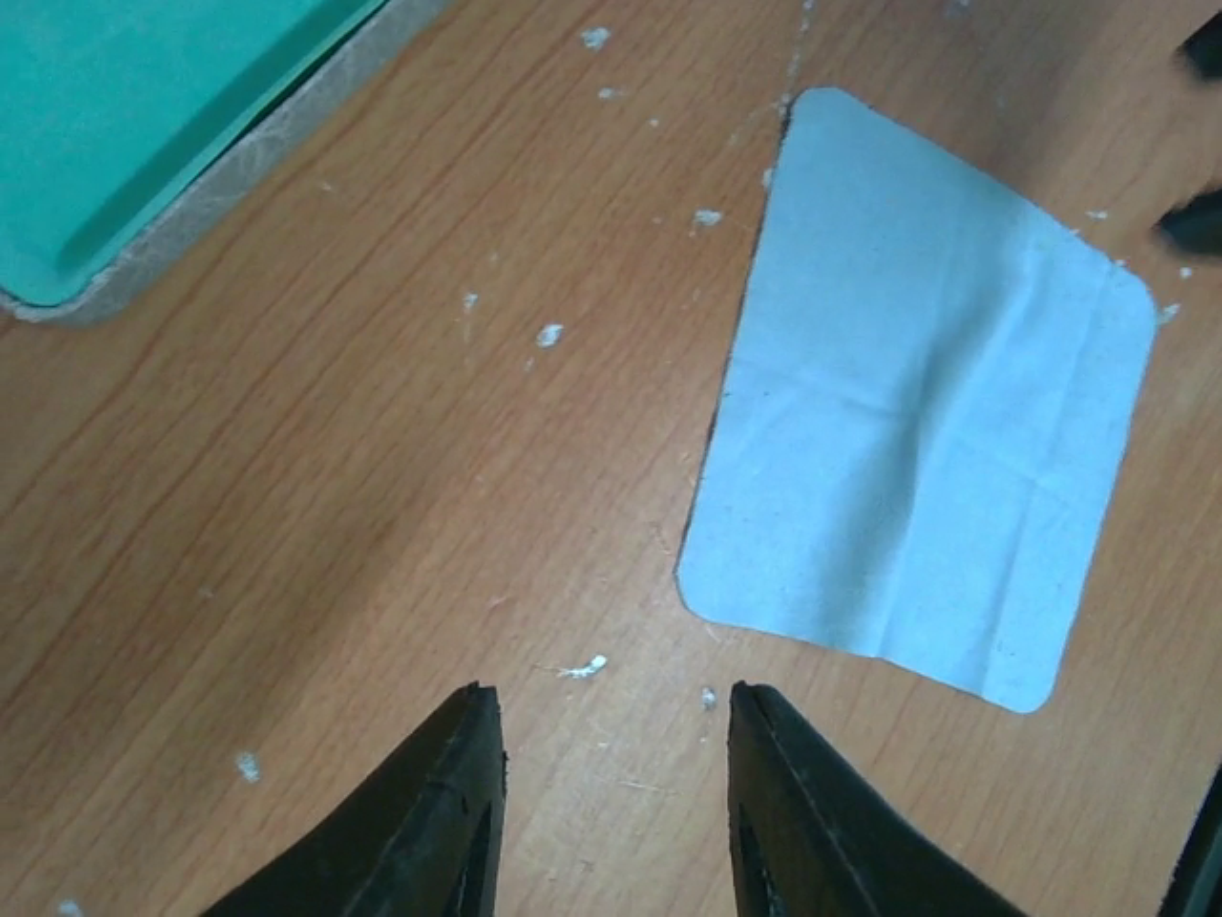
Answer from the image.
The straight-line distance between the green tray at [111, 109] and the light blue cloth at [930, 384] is 0.191m.
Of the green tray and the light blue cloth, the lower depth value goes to the green tray.
